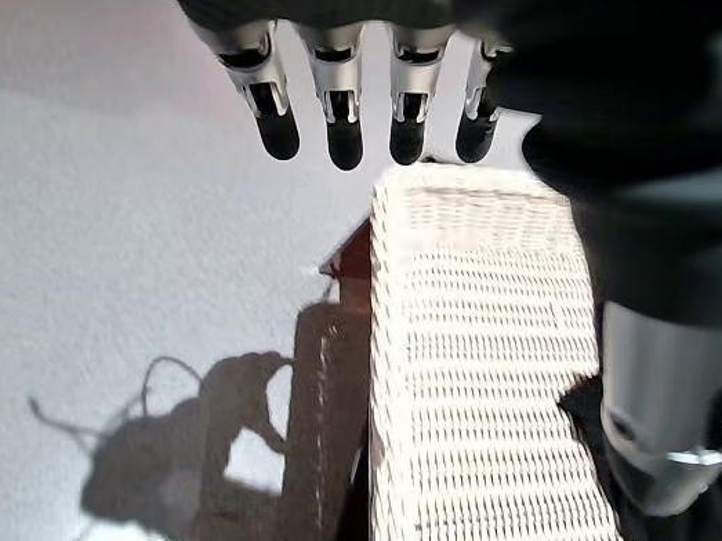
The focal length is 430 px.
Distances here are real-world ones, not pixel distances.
[INFO] the point at (x=660, y=388) to the point at (x=326, y=8) straight line: 3 inches
[INFO] Euclidean distance the point at (x=530, y=411) to the point at (x=349, y=166): 9 inches
[INFO] camera range to the point at (x=530, y=411): 12 inches
[INFO] straight-line distance the point at (x=644, y=272) to the point at (x=490, y=250): 13 inches
[INFO] the point at (x=660, y=388) z distance from camera: 3 inches
[INFO] depth to the point at (x=4, y=90): 16 inches
